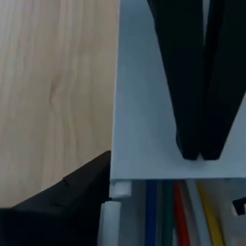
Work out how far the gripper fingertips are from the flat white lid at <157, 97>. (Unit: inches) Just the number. 1.5
